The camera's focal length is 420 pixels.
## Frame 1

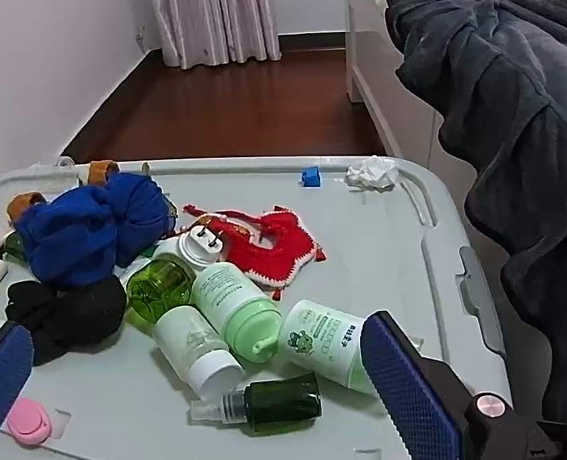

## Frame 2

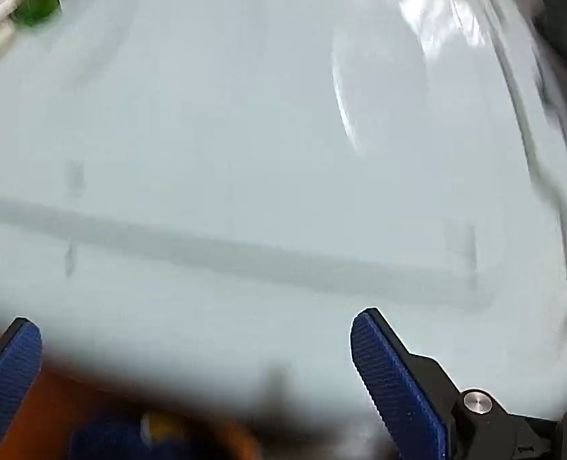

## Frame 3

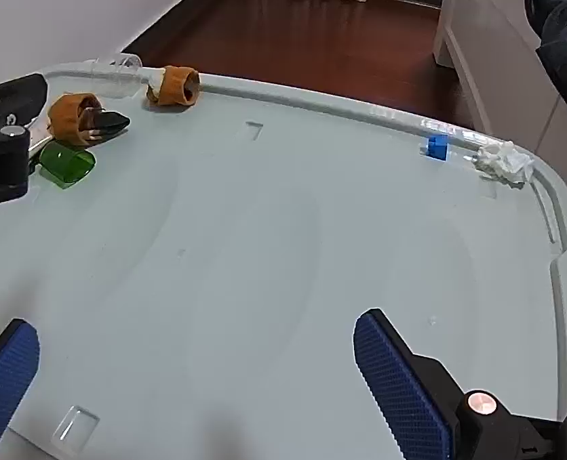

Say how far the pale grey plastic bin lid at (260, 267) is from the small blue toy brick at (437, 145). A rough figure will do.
roughly 0.20 m
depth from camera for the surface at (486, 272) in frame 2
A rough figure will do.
0.20 m, roughly.
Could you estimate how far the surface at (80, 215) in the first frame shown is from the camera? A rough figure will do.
It's 0.33 m away.
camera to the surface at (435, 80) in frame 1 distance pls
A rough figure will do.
Roughly 0.49 m from the viewpoint.
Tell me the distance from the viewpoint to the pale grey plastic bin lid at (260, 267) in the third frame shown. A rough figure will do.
Its depth is about 0.28 m.
